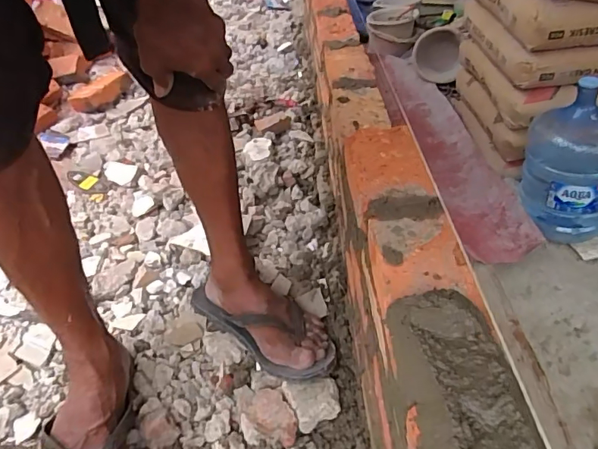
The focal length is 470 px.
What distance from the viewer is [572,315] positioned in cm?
124.5

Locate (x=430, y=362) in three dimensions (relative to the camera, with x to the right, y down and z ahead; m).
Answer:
(0.087, 0.089, 0.313)

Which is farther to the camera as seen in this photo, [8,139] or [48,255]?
[48,255]

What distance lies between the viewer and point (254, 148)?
3.586 feet

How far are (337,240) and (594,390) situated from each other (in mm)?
752

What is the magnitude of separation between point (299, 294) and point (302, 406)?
0.200 m

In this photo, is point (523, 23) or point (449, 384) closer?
point (449, 384)

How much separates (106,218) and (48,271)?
0.442 metres

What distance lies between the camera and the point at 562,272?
136.6 centimetres

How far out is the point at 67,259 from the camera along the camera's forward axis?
58.2 cm

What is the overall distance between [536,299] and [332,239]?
2.366 feet

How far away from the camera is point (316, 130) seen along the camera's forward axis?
45.85 inches

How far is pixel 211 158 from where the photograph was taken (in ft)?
2.124

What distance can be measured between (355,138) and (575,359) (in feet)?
3.264

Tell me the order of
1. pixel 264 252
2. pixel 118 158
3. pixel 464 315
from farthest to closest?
pixel 118 158 > pixel 264 252 > pixel 464 315

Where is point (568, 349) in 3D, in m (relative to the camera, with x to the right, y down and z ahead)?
(0.694, 0.318, 1.210)

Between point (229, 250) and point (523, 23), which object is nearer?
point (229, 250)

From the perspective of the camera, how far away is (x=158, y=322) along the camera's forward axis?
796 mm

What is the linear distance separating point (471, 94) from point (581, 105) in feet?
1.949

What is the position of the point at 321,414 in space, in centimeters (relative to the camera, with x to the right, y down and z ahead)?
(3.1, 24.6, 64.3)

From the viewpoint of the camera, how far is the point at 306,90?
52.31 inches

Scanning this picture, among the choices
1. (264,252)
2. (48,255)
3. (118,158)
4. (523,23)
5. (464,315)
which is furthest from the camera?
(523,23)

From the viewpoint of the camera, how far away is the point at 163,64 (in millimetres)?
542
